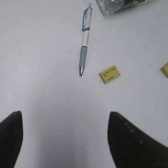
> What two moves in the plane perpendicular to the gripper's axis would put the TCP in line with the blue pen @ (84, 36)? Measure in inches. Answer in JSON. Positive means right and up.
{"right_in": 1.6, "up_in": 1.1}
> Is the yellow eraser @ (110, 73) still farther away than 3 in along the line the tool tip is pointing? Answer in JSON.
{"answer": true}
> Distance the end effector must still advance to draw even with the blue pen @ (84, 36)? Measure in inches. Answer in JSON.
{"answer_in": 8.7}
